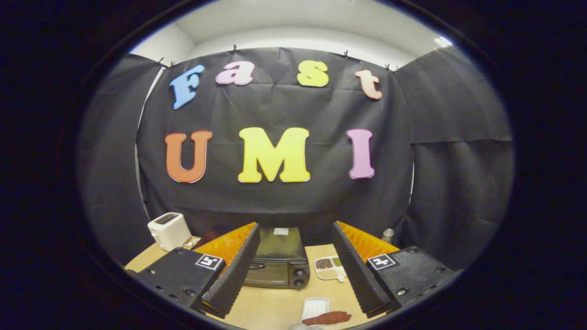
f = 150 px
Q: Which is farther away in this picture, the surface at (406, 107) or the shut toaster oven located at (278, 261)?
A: surface at (406, 107)
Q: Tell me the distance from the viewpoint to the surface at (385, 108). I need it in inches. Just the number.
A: 29.5
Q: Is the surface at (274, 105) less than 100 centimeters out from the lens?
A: yep
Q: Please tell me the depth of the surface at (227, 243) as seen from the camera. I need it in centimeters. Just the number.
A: 9.5
